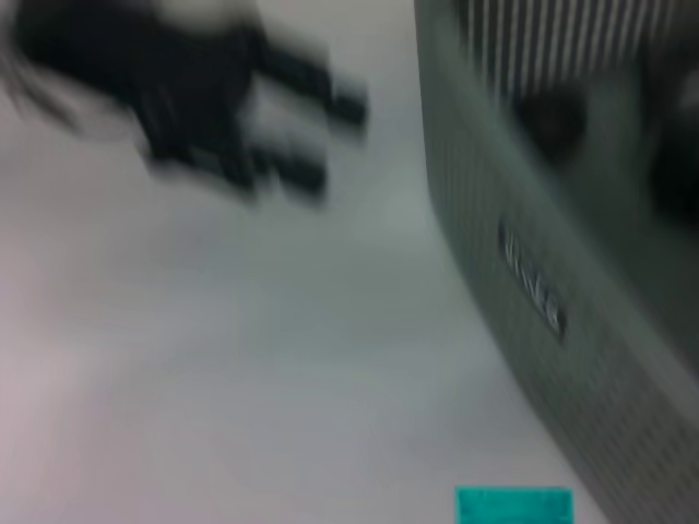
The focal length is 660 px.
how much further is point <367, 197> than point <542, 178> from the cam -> 20.9 cm
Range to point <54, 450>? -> 38.4 cm
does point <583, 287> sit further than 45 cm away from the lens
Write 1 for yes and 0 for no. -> 0
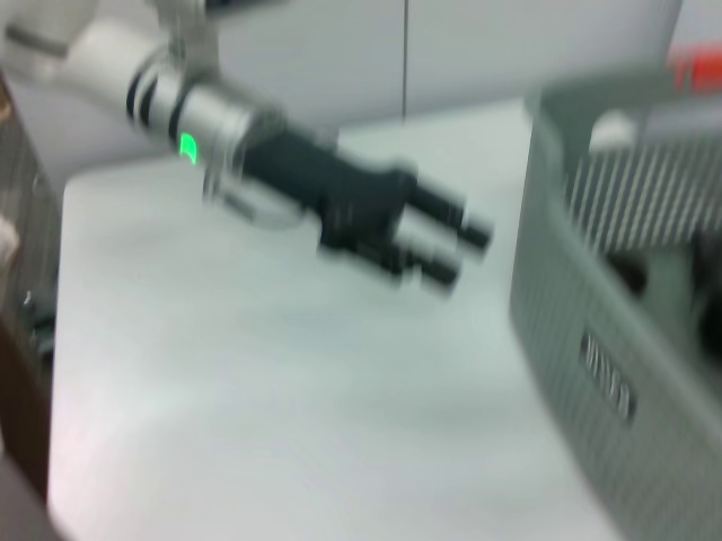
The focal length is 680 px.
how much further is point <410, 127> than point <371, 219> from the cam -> 33.4 cm
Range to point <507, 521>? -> 41.4 cm
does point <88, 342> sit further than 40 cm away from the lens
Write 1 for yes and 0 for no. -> 1
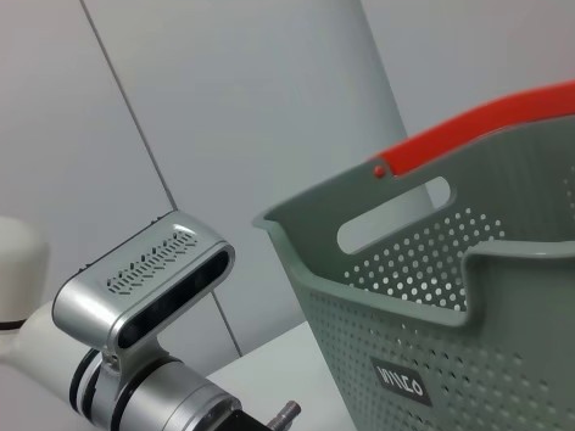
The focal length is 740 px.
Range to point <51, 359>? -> 46.7 cm
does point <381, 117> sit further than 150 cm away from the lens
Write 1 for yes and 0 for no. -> 0
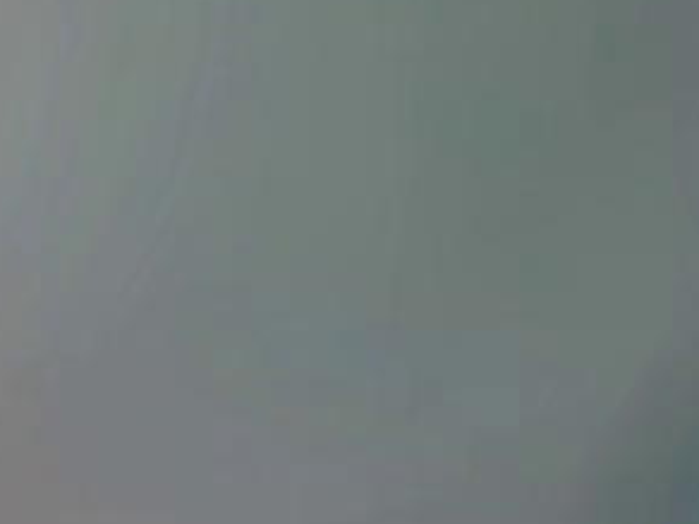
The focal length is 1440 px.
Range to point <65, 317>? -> 21.1 cm
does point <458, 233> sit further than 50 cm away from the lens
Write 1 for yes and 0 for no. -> 0
